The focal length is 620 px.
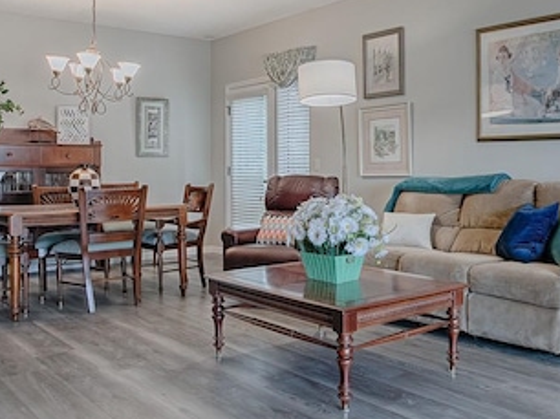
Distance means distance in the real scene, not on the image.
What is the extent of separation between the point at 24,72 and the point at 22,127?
0.59m

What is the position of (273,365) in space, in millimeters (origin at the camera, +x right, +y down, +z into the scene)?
(-16, 853, 3536)

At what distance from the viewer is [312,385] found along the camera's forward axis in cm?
317

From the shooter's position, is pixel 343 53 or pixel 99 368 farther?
pixel 343 53

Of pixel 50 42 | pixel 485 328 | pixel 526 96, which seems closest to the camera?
pixel 485 328

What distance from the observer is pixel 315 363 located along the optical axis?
353 cm

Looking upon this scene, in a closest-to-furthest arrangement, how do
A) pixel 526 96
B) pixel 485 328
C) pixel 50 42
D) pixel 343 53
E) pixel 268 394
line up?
1. pixel 268 394
2. pixel 485 328
3. pixel 526 96
4. pixel 343 53
5. pixel 50 42

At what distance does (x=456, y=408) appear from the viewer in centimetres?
274

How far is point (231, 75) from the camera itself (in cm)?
786

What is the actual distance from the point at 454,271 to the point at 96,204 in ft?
8.99

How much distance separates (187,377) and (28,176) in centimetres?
417

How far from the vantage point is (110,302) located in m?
5.41

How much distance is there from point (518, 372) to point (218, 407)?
155 cm

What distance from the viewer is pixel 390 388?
9.99 ft

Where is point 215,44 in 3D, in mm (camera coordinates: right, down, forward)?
(-794, -2123, 8196)

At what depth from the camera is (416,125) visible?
17.6 ft

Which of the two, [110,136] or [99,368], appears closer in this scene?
[99,368]

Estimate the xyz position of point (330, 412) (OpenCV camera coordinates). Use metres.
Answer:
(0.23, 0.89, 2.79)

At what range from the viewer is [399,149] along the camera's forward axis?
554 cm

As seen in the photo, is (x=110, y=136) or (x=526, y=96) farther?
(x=110, y=136)

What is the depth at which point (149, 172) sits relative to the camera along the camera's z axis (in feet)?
26.0

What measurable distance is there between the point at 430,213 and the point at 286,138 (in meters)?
2.63

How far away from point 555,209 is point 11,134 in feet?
17.5
